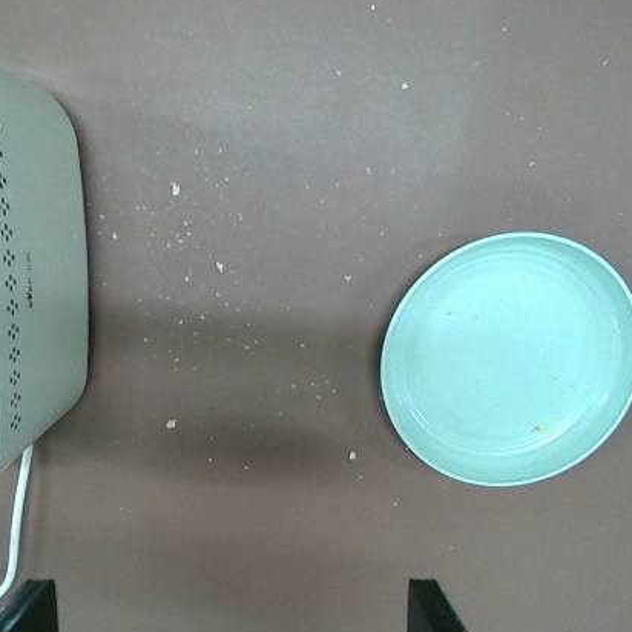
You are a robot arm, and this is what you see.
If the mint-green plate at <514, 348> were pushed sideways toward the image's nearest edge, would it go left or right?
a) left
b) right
b) right
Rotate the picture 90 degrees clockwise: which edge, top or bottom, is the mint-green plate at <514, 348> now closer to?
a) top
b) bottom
b) bottom
